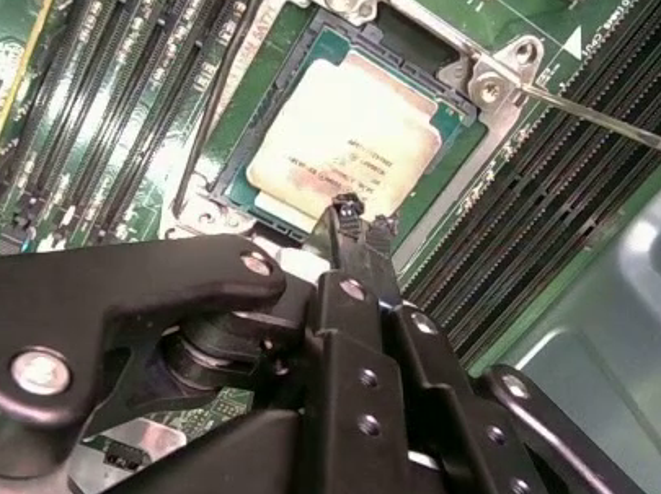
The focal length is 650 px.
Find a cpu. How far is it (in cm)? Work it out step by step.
Position in the image: (340, 139)
Endpoints: (305, 213), (394, 78)
Size in pixels = √((394 − 305)² + (213 − 78)²) = 162 px
Real size ≈ 4.3 cm
Distance from the camera = focal length × real size ÷ size in pixels = 650 × 4.3 ÷ 162 = 17.3 cm
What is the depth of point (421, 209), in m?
0.19
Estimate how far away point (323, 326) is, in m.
0.11
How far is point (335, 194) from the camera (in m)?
0.18
